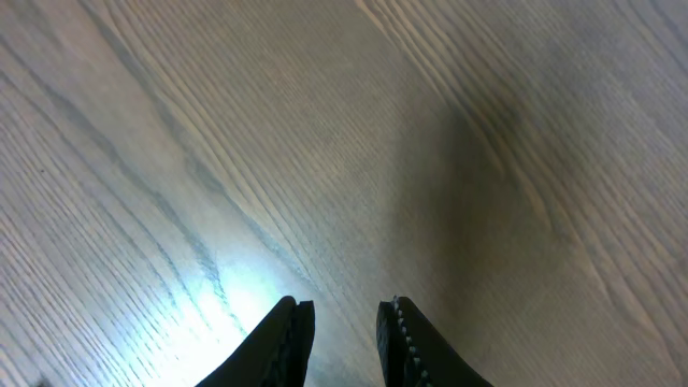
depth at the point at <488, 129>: 12 inches
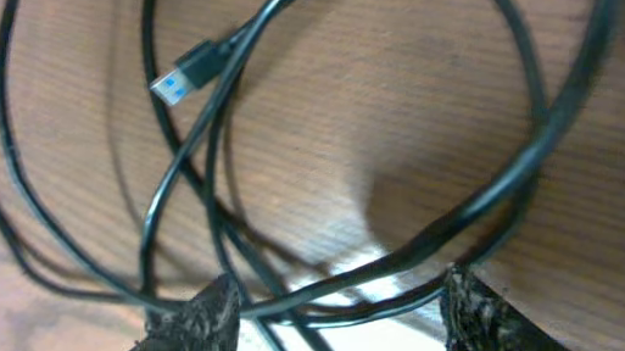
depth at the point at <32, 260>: 9 inches
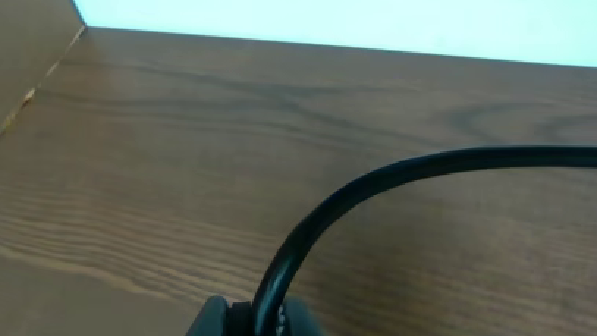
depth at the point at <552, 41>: 21 inches
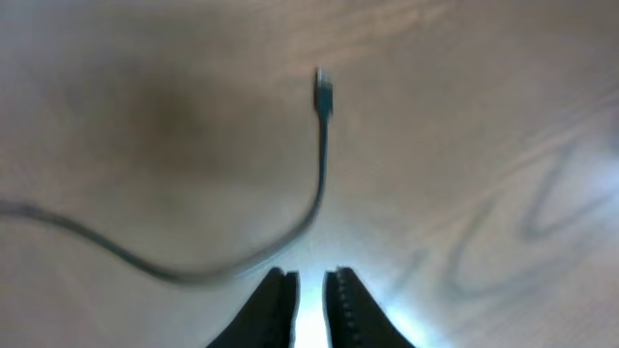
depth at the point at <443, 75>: 12 inches
